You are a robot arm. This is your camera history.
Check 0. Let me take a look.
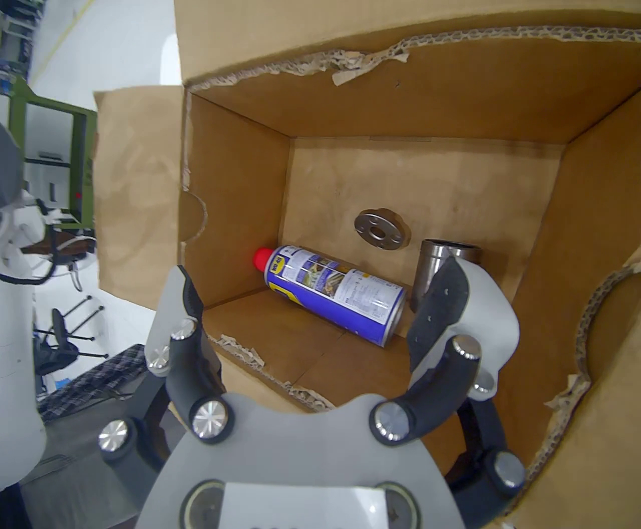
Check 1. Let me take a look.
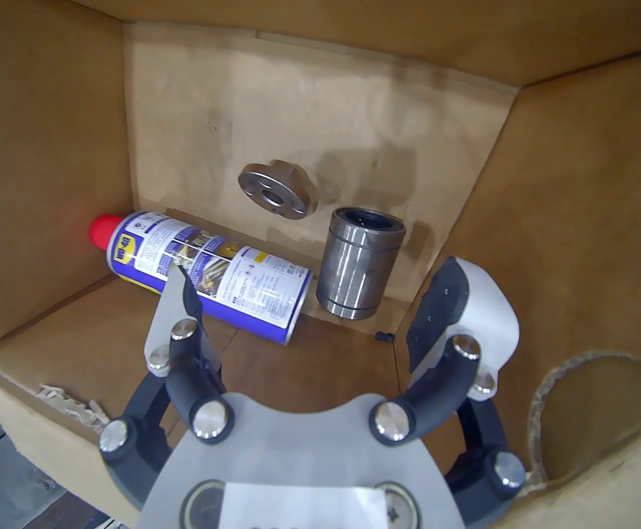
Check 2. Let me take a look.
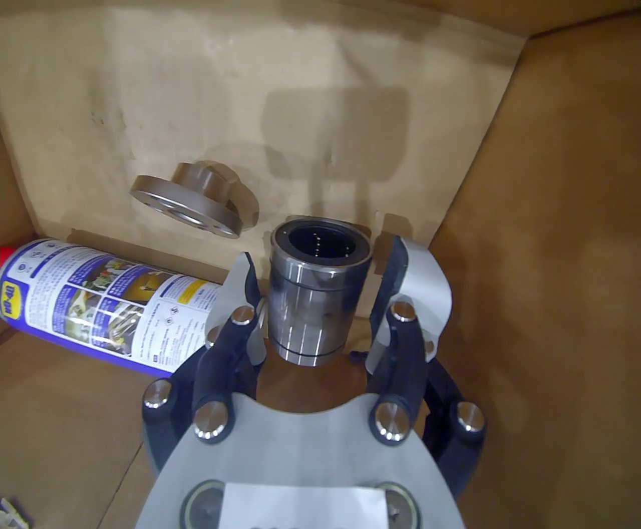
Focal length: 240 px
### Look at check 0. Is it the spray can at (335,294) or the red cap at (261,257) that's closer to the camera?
the spray can

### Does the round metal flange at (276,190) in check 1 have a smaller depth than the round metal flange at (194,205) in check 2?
no

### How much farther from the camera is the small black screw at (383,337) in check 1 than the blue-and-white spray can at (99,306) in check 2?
4.3 inches

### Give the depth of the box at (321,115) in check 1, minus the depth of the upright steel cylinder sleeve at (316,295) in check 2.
2.4 inches

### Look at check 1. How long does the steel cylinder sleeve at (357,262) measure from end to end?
3.2 inches

